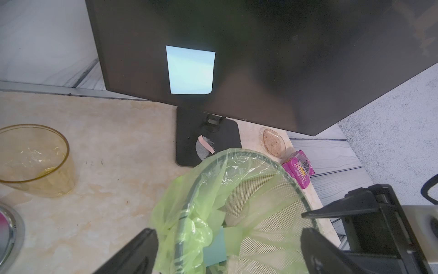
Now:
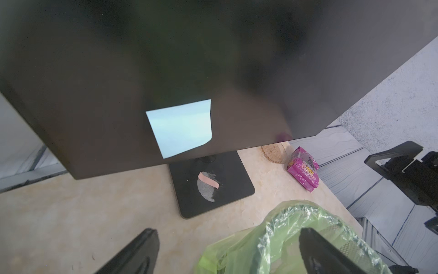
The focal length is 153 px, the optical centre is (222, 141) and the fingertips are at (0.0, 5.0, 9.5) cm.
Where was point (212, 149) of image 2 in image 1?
[212, 107]
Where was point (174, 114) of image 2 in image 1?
[186, 55]
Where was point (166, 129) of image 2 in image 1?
[178, 67]
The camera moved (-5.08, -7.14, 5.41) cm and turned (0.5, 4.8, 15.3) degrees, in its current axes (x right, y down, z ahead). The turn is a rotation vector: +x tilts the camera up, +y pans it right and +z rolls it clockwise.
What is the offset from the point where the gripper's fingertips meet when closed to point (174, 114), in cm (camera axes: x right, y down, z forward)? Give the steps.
Match in image 1: (186, 55)
Lens distortion: small, but non-square pixels can throw off triangulation
Depth ≈ 17.9 cm
Right of the camera ≈ -5.6 cm
Down from the camera ≈ -2.9 cm
From the fingertips = (right, down, depth) - fingertips = (-5.6, -2.9, 17.9) - (0.0, 5.0, 9.5) = (-5.6, -7.9, 8.4) cm
Would the fingertips close on that exact spot? no
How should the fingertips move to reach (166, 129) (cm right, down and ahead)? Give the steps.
Match in image 1: (178, 67)
Lens distortion: small, but non-square pixels can throw off triangulation
Depth ≈ 19.2 cm
Right of the camera = (x - centre x) · depth / focal length = (166 - 222) · 19.2 / 153 = -7.0 cm
Down from the camera = (y - centre y) · depth / focal length = (129 - 141) · 19.2 / 153 = -1.5 cm
From the fingertips = (right, down, depth) - fingertips = (-7.0, -1.5, 19.2) - (0.0, 5.0, 9.5) = (-7.0, -6.5, 9.7) cm
Would the fingertips close on that exact spot? no
